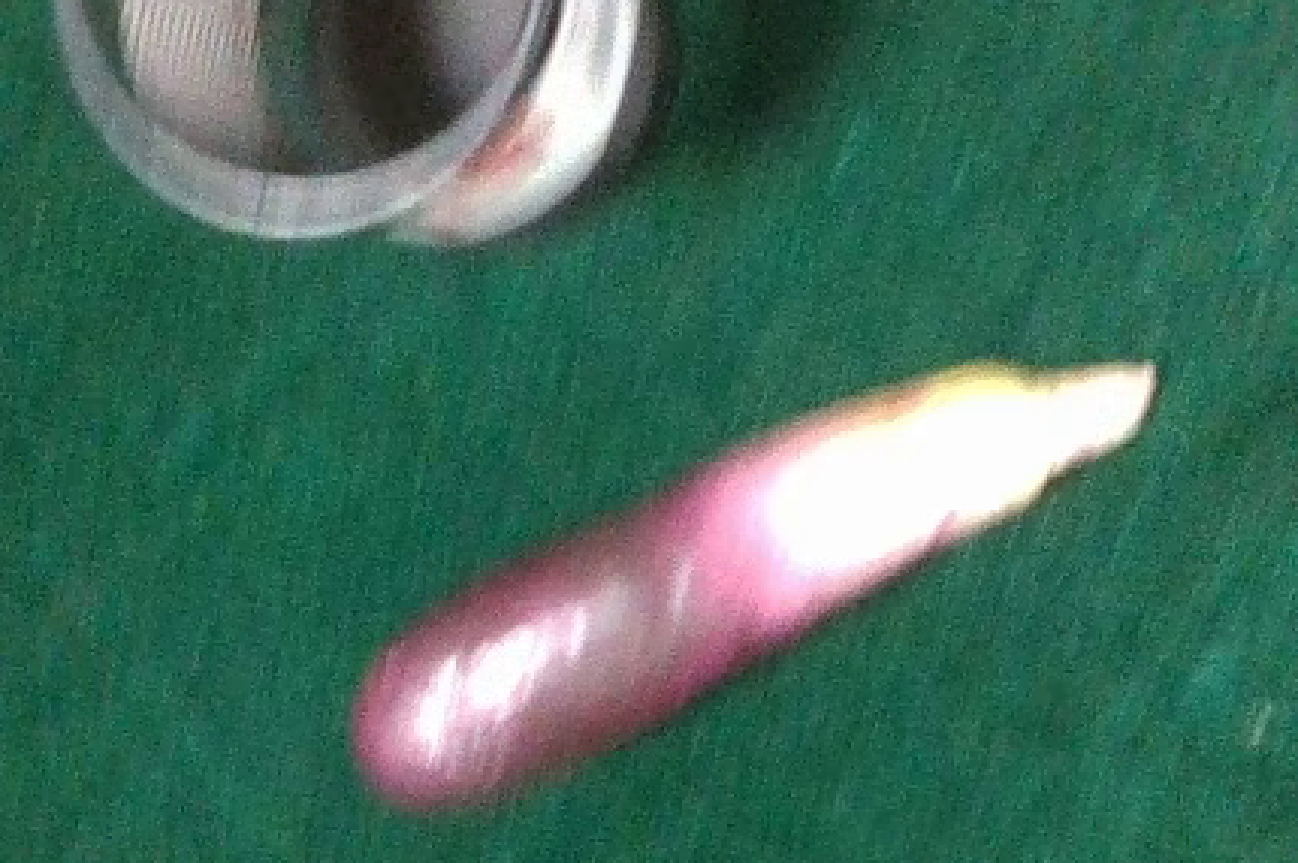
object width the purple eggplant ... 39 mm
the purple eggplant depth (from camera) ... 351 mm
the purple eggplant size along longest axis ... 170 mm
